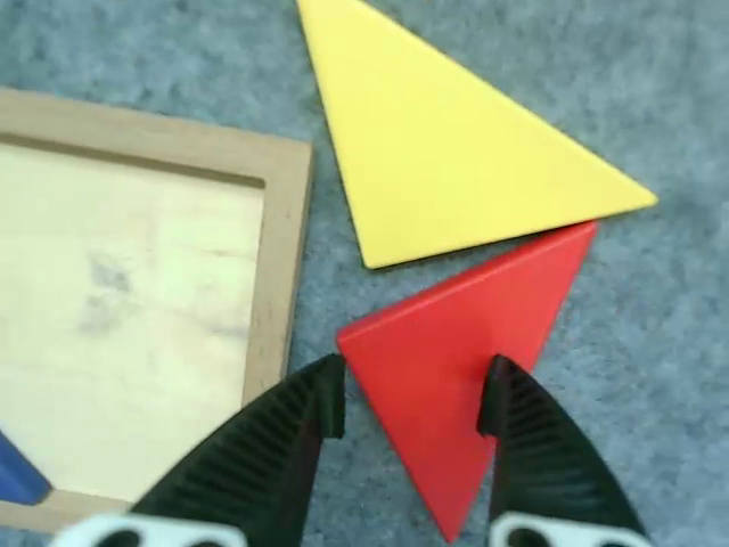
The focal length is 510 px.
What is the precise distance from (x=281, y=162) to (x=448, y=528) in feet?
0.36

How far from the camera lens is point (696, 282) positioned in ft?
0.43

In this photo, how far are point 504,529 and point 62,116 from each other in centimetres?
12.2

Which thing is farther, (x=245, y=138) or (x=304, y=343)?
(x=304, y=343)

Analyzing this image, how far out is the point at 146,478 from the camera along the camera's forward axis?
15.0 cm

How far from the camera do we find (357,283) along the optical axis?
13.4 centimetres

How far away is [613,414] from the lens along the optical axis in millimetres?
142

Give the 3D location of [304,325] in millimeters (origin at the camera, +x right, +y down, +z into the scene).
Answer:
(-20, 14, 138)

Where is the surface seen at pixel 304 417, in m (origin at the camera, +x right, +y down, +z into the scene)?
(-0.014, 0.028, 0.100)

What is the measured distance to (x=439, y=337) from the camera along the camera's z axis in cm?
12.3

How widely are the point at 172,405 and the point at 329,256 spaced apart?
0.06 meters

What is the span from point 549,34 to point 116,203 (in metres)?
0.11

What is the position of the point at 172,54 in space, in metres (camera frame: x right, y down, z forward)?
(-0.048, -0.051, 0.120)

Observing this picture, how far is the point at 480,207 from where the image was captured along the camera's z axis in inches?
4.75

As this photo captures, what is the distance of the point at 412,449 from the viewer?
13.3 cm

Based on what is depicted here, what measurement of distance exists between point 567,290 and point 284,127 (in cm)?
7.8

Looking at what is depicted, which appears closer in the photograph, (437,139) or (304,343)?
(437,139)

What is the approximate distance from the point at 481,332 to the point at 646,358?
0.05m

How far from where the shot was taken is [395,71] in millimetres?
113

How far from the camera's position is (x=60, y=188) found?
127mm
